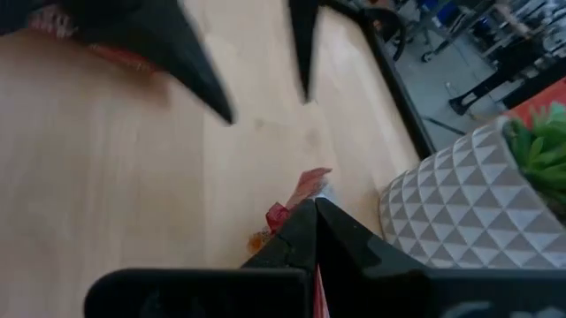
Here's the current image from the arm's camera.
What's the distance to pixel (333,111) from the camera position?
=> Approx. 340 mm
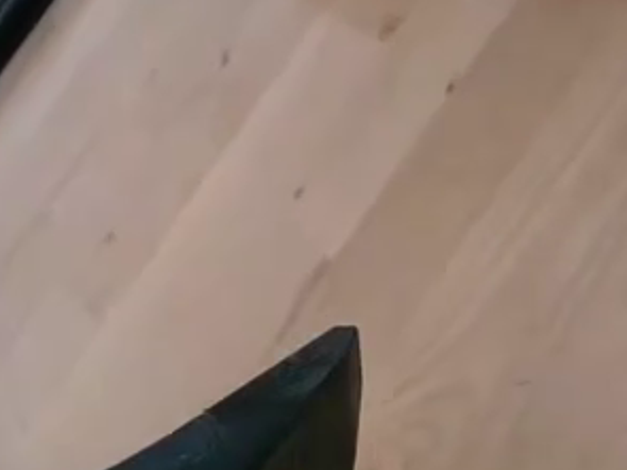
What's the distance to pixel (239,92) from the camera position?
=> Approx. 371 mm
